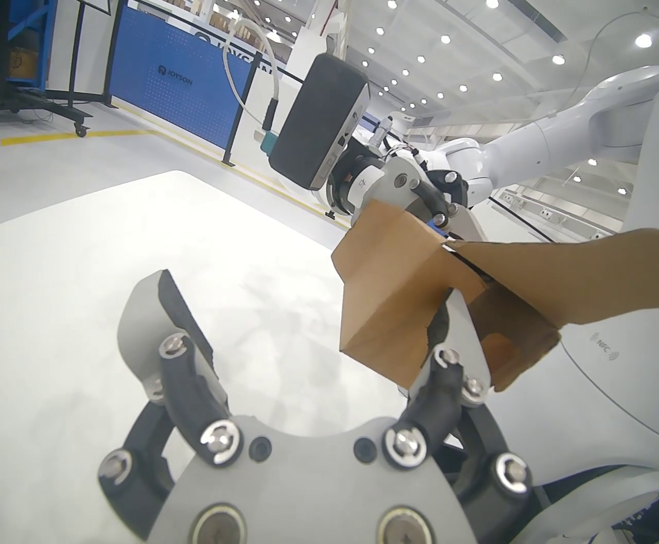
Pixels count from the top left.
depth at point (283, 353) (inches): 13.5
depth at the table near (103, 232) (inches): 13.5
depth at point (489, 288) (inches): 4.6
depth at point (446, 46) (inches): 165.8
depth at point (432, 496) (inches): 1.9
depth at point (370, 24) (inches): 182.1
